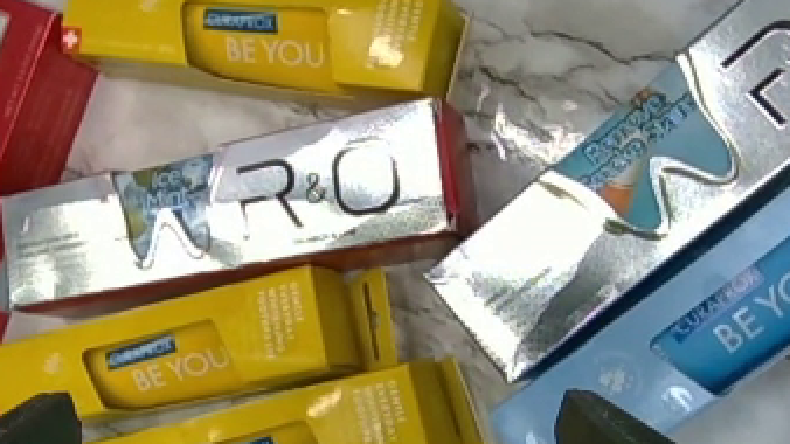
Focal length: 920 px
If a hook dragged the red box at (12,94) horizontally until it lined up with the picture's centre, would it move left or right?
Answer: right
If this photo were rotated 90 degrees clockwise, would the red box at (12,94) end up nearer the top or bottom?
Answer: top
